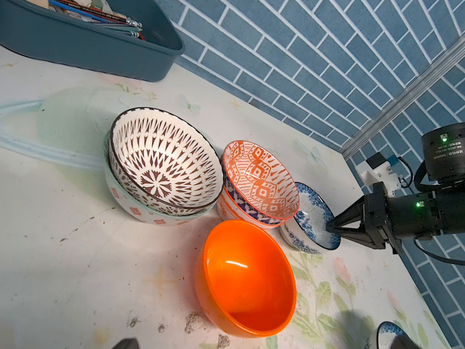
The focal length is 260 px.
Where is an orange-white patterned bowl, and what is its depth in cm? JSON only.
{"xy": [259, 182], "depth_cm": 37.9}
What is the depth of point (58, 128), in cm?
27.1
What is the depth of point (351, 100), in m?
0.774
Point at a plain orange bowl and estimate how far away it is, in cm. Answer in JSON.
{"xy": [244, 276], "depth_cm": 29.6}
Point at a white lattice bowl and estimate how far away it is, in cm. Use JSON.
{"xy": [164, 161], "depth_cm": 29.7}
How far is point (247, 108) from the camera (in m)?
0.601
